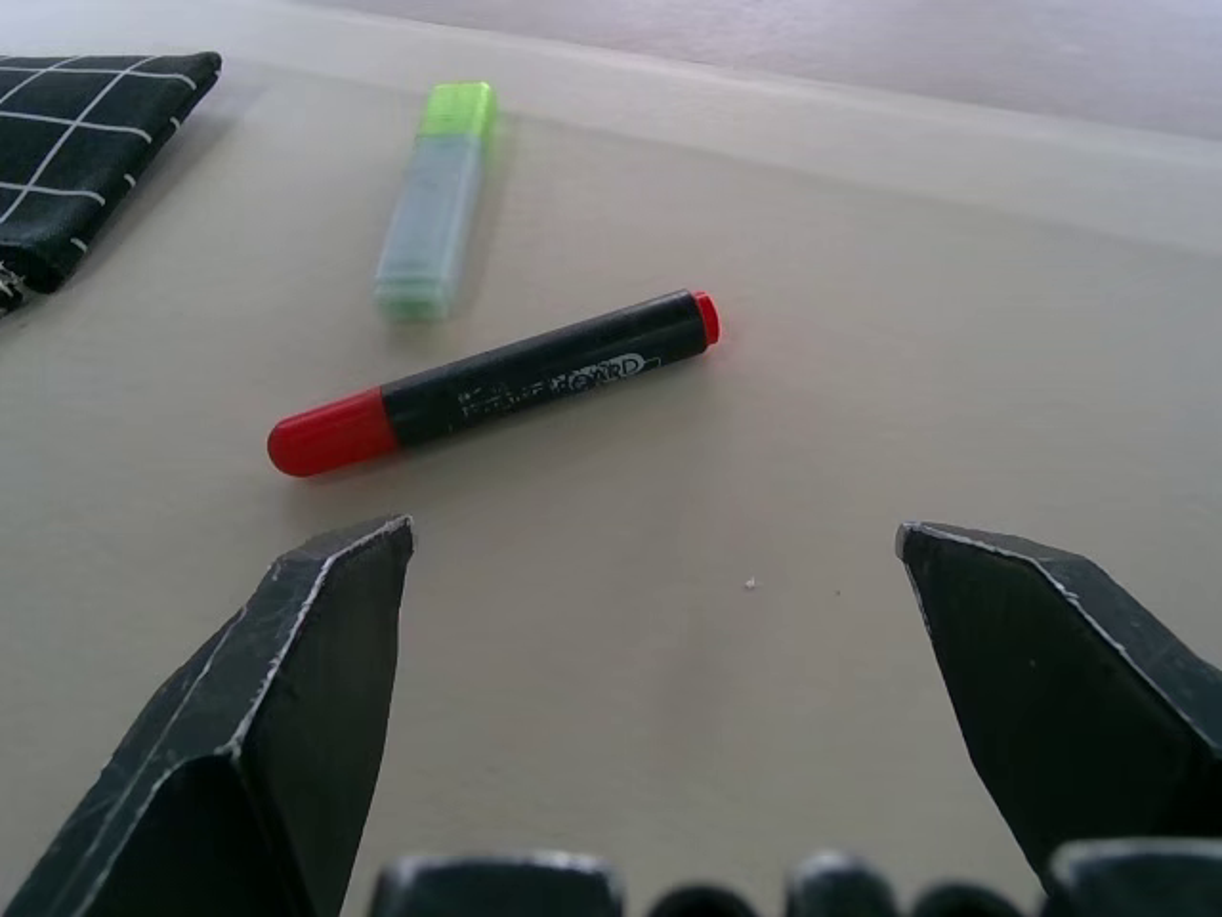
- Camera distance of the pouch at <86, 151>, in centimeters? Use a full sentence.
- From the viewpoint of this photo, the pouch at <86, 151> is 26 cm away.
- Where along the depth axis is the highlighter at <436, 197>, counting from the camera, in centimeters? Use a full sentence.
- From where the picture was taken, the highlighter at <436, 197> is about 23 cm away.
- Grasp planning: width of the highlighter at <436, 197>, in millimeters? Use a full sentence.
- The true width of the highlighter at <436, 197> is 23 mm.
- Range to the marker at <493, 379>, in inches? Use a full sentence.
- The distance from the camera to the marker at <493, 379> is 7 in.
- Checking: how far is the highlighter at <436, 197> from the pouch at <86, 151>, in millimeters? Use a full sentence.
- A straight line from the highlighter at <436, 197> to the pouch at <86, 151> would be 134 mm long.
